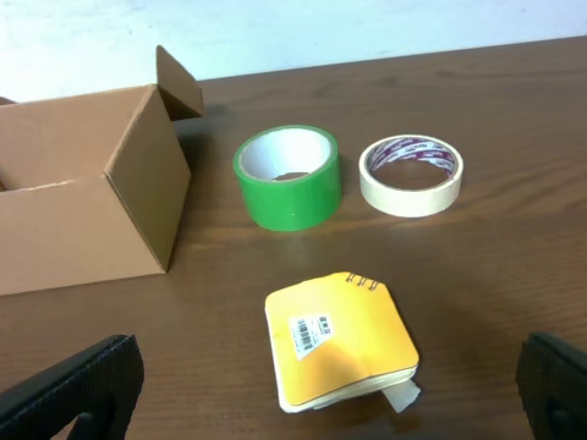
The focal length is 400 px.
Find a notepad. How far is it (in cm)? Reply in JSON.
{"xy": [336, 342], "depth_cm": 23.3}
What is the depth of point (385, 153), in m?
0.379
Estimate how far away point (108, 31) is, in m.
0.537
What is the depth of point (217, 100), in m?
0.533
